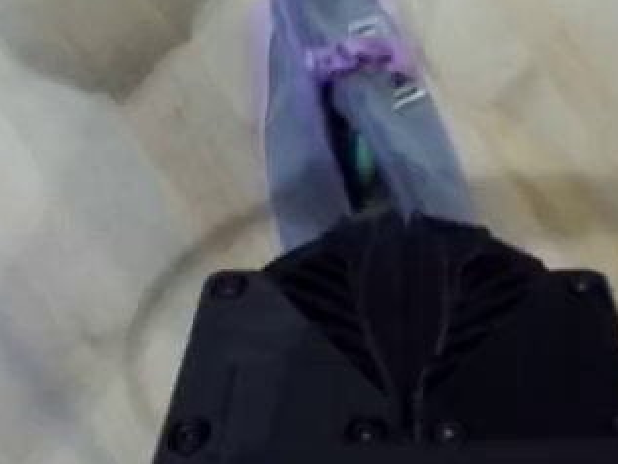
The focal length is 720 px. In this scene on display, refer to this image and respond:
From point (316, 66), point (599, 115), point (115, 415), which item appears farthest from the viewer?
point (115, 415)

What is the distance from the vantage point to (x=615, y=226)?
346 mm

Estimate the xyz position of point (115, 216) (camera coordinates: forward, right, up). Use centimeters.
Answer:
(36.1, -9.1, 0.8)

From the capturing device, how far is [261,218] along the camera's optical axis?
35.6cm

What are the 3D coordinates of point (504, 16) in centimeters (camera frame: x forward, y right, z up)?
(34.1, 9.6, 10.6)

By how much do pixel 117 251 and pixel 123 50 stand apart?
0.10 metres

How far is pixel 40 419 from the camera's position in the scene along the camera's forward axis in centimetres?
37.2

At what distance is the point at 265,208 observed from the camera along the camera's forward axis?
356 mm

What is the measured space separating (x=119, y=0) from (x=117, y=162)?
78mm

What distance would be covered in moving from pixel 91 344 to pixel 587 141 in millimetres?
261

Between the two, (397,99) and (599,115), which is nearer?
(397,99)

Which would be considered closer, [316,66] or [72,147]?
[316,66]

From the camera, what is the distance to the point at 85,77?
356 millimetres

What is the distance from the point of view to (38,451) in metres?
0.37

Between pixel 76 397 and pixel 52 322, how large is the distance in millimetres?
38

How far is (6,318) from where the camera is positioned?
1.210ft

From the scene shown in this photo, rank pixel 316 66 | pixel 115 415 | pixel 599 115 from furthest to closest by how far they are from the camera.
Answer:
pixel 115 415
pixel 599 115
pixel 316 66

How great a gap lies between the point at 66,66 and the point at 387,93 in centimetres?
18.0

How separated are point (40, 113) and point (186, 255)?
0.317ft

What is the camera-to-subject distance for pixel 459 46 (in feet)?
1.13

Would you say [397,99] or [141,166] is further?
[141,166]

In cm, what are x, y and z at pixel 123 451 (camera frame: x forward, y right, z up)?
(37.1, -8.8, -10.5)

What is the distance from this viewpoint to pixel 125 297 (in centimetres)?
36.4
